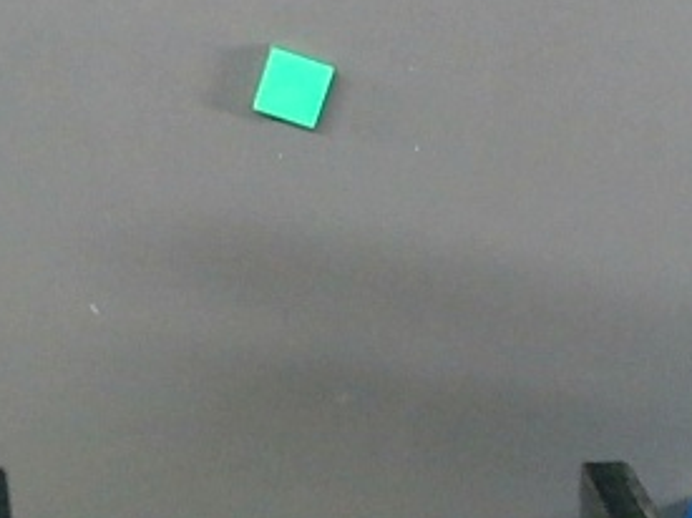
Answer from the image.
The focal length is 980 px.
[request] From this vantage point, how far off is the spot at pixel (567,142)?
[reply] ~583 mm.
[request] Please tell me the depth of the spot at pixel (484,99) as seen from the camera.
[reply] ~571 mm.
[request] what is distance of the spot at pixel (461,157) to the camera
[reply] ~579 mm.
